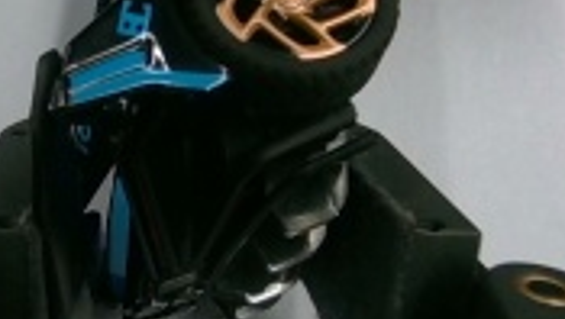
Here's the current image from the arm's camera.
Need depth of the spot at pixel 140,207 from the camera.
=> 0.076 m
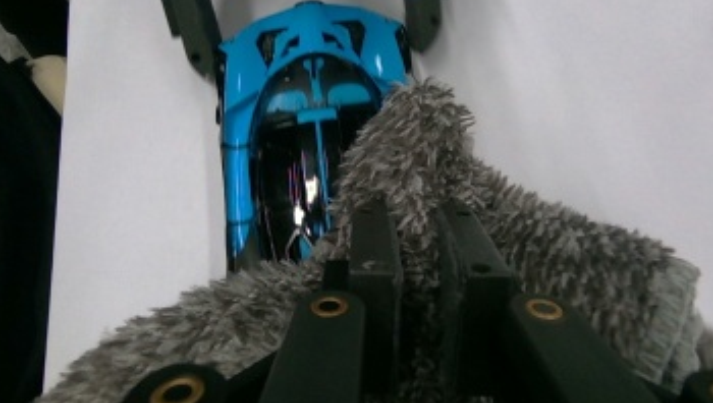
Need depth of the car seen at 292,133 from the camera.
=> 0.140 m
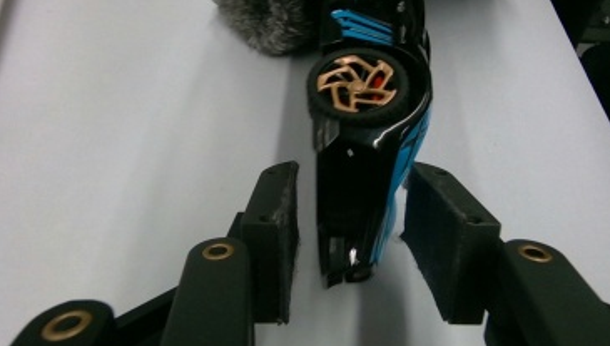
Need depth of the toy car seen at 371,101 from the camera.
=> 0.070 m
